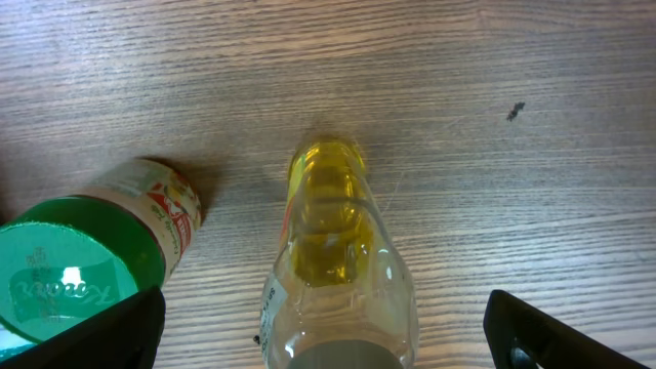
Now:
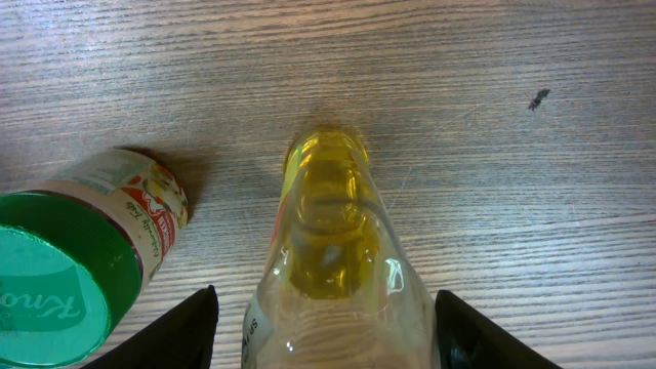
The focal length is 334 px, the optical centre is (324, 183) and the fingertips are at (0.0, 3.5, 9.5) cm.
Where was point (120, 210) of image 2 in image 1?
[147, 212]
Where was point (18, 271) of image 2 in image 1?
[64, 263]
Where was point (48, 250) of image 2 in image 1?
[90, 245]
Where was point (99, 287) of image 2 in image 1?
[133, 277]
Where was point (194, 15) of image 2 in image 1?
[209, 41]
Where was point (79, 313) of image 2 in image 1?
[114, 300]
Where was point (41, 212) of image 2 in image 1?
[84, 213]
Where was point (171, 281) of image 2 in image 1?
[185, 280]
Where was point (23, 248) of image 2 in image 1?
[70, 243]
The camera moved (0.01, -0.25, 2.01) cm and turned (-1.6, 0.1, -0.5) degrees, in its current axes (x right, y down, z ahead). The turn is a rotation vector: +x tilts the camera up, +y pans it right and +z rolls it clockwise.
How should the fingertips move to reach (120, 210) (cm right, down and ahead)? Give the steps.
Match in image 1: (147, 212)
Lens distortion: small
With the camera's turn undone = (147, 212) rotated by (1.6, -0.1, 0.5) degrees = (146, 201)
Shift in x = 146 - 120 = 26 px
Pixels from centre = 146 - 324 = -178 px
Depth = (focal length * move right - pixels from centre * move ahead) / shift = (334 * 0.01 - (-178) * 2.01) / 26 = (3.34 - (-357.78)) / 26 = 361.12 / 26 = 13.9 cm
Right of the camera = (x - centre x) * depth / focal length = (120 - 324) * 13.9 / 334 = -8.5 cm
Down from the camera = (y - centre y) * depth / focal length = (210 - 183) * 13.9 / 334 = 1.1 cm
Offset = (right, down, depth) - fingertips = (-8.5, 1.1, 13.9) - (0.0, 3.5, 9.5) = (-8.5, -2.4, 4.4) cm
Would the fingertips close on that exact spot? no
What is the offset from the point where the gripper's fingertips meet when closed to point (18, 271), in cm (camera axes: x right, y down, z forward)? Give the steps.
Match in image 1: (64, 263)
Lens distortion: small
With the camera's turn undone = (64, 263) rotated by (1.6, -0.1, 0.5) degrees = (64, 251)
Shift in x = 64 - 18 = 46 px
Pixels from centre = 64 - 324 = -260 px
Depth = (focal length * move right - pixels from centre * move ahead) / shift = (334 * 0.01 - (-260) * 2.01) / 46 = (3.34 - (-522.6)) / 46 = 525.94 / 46 = 11.4 cm
Right of the camera ~ -10.6 cm
Down from the camera ~ 3.0 cm
Offset = (right, down, depth) - fingertips = (-10.6, 3.0, 11.4) - (0.0, 3.5, 9.5) = (-10.6, -0.5, 1.9) cm
Would the fingertips close on that exact spot? no
